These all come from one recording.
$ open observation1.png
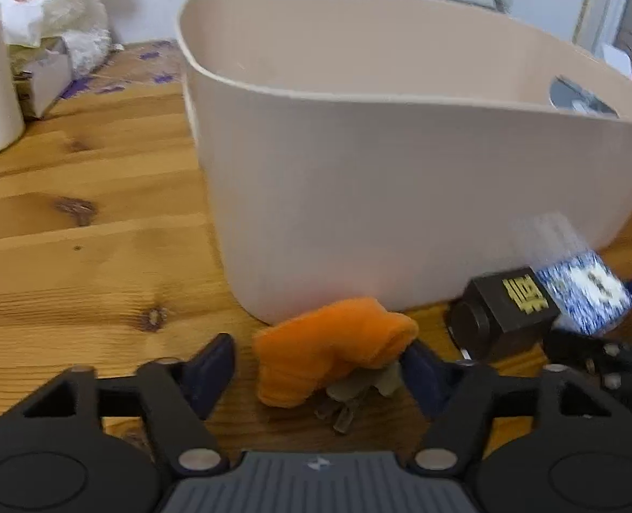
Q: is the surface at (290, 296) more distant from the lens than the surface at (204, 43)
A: No.
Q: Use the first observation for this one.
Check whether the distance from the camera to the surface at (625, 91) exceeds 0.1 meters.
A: Yes.
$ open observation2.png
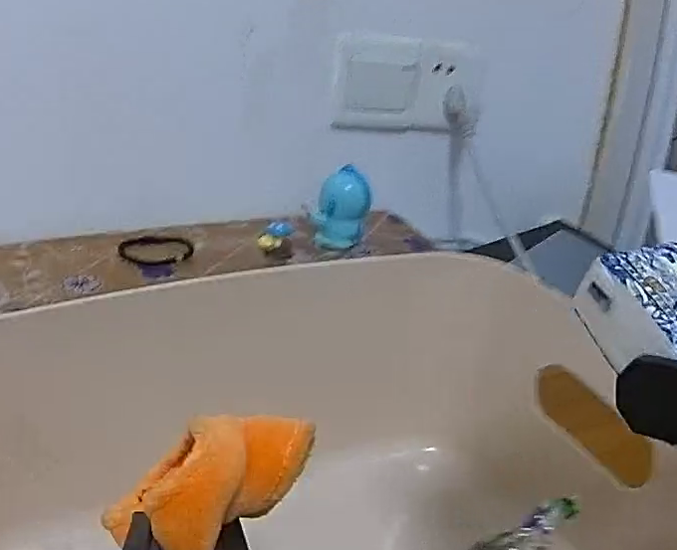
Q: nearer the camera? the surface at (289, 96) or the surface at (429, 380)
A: The surface at (429, 380).
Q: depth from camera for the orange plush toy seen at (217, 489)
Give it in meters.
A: 0.126 meters.
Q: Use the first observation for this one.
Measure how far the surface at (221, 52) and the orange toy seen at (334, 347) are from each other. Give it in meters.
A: 0.210 meters.
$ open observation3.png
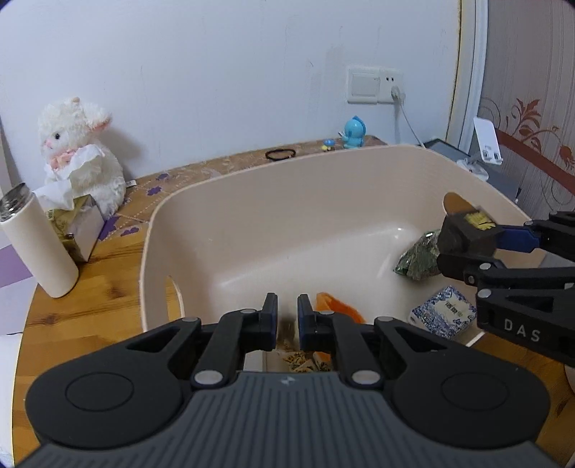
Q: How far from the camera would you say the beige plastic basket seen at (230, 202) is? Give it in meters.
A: 0.238 meters.
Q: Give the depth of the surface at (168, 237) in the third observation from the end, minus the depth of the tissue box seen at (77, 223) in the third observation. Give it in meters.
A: -0.079 meters.
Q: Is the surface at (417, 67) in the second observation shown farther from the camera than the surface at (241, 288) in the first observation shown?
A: Yes.
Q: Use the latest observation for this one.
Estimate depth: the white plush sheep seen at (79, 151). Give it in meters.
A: 0.321 meters.
